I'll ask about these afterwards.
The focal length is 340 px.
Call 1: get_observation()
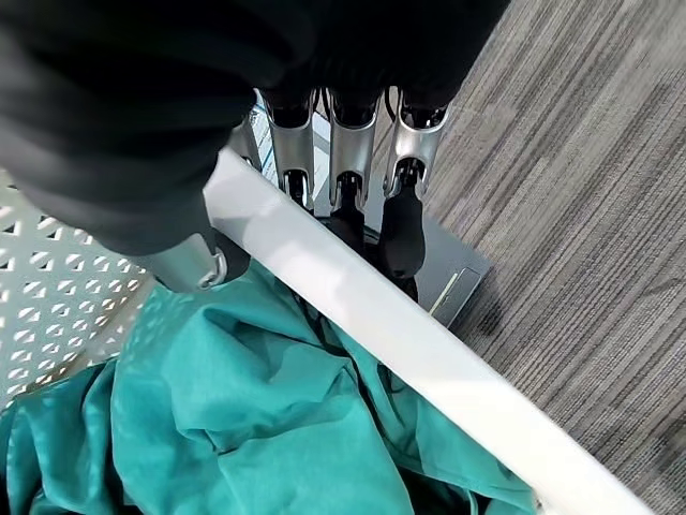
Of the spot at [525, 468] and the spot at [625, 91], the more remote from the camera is the spot at [625, 91].
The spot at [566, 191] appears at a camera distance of 0.656 metres.
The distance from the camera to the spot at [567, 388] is 0.595 metres.
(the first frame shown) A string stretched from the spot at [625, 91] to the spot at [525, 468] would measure 0.822 metres.
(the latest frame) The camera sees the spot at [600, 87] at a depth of 0.650 metres.
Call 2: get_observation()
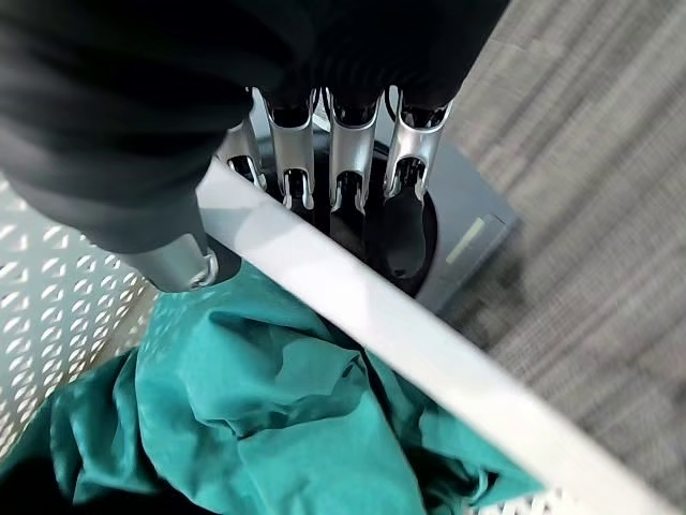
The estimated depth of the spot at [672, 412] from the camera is 0.491 metres.
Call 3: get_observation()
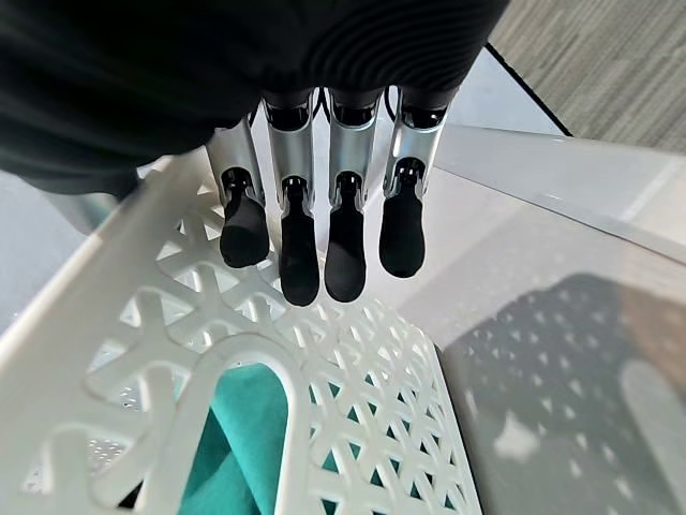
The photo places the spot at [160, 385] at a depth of 0.081 metres.
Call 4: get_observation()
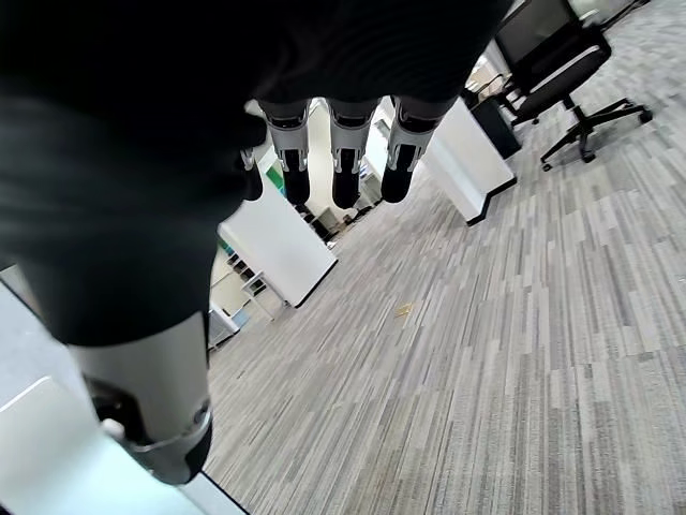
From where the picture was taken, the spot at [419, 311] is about 1.856 metres away.
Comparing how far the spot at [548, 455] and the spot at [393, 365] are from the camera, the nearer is the spot at [548, 455].
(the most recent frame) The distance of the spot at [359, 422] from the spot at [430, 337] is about 0.499 metres.
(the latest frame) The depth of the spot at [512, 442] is 0.875 metres.
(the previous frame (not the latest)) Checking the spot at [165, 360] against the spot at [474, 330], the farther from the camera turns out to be the spot at [474, 330].
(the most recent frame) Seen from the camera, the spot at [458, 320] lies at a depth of 1.520 metres.
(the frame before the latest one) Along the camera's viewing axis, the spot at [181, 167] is 0.127 metres out.
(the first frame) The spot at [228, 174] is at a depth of 0.088 metres.
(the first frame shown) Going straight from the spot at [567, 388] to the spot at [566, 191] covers 0.371 metres.
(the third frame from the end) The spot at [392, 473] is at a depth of 0.134 metres.
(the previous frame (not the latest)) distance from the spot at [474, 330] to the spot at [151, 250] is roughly 0.186 metres
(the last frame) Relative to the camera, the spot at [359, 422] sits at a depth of 1.431 metres.
